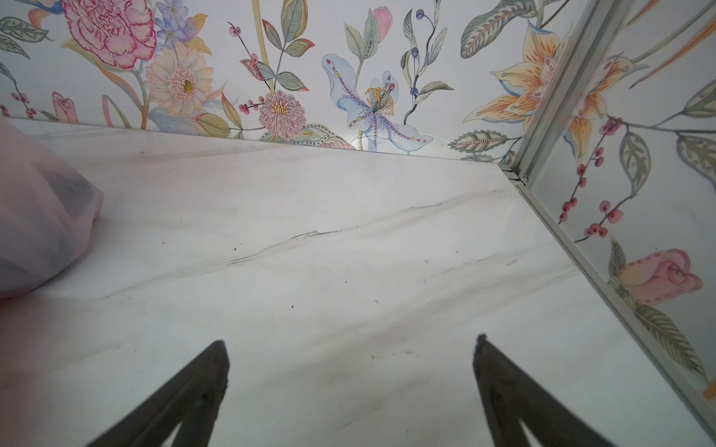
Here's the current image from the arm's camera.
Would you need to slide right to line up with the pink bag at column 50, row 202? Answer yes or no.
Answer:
No
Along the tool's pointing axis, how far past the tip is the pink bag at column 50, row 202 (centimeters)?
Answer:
13.6 cm
